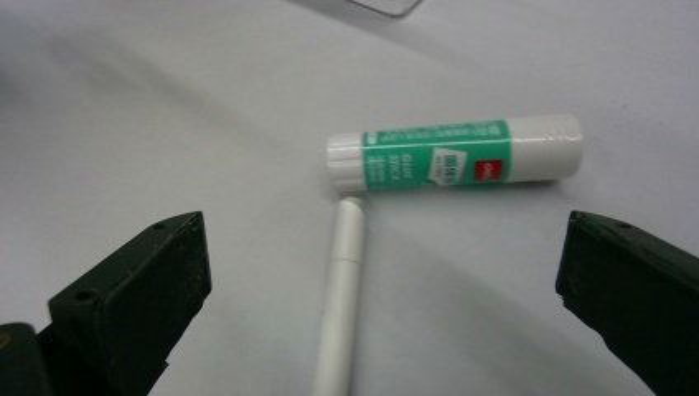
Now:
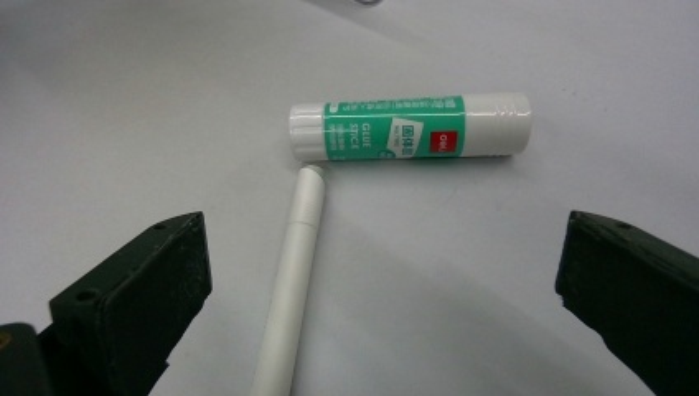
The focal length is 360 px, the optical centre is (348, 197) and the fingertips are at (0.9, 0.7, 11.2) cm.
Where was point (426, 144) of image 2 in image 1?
[470, 173]
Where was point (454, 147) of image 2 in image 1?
[499, 175]
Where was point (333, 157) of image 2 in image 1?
[373, 187]
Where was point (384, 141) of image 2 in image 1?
[426, 171]
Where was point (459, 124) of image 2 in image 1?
[504, 152]
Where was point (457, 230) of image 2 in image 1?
[505, 261]
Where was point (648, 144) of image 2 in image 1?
out of view
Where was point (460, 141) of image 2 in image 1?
[506, 168]
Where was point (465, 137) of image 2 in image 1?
[511, 165]
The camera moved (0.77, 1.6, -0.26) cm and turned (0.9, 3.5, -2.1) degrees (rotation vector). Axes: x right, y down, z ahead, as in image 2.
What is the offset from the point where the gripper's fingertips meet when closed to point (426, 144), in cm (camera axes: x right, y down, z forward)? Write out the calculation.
Match in image 1: (470, 173)
Lens distortion: small
Corrected for the turn = (470, 173) rotated by (-0.9, -3.5, 2.1) degrees = (447, 183)
Shift in y = 183 - 144 = 39 px
Pixels from centre = 183 - 197 = -14 px
Depth = (focal length * move down - pixels from centre * move ahead) / shift = (360 * 1.6 - (-14) * (-0.26)) / 39 = (576 - 3.64) / 39 = 572.36 / 39 = 14.7 cm
Right of the camera = (x - centre x) * depth / focal length = (426 - 348) * 14.7 / 360 = 3.2 cm
Down from the camera = (y - centre y) * depth / focal length = (144 - 197) * 14.7 / 360 = -2.2 cm
From the fingertips = (right, down, depth) - fingertips = (3.2, -2.2, 14.7) - (0.9, 0.7, 11.2) = (2.3, -2.9, 3.5) cm
If I closed now, would that point be between the fingertips? no
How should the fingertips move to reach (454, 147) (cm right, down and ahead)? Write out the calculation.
Match in image 1: (499, 175)
Lens distortion: small
Corrected for the turn = (499, 175) rotated by (-0.9, -3.5, 2.1) degrees = (474, 186)
Shift in y = 186 - 147 = 39 px
Pixels from centre = 186 - 197 = -11 px
Depth = (focal length * move down - pixels from centre * move ahead) / shift = (360 * 1.6 - (-11) * (-0.26)) / 39 = (576 - 2.86) / 39 = 573.14 / 39 = 14.7 cm
Right of the camera = (x - centre x) * depth / focal length = (454 - 348) * 14.7 / 360 = 4.3 cm
Down from the camera = (y - centre y) * depth / focal length = (147 - 197) * 14.7 / 360 = -2.0 cm
From the fingertips = (right, down, depth) - fingertips = (4.3, -2.0, 14.7) - (0.9, 0.7, 11.2) = (3.4, -2.7, 3.5) cm
If I closed now, would that point be between the fingertips? no
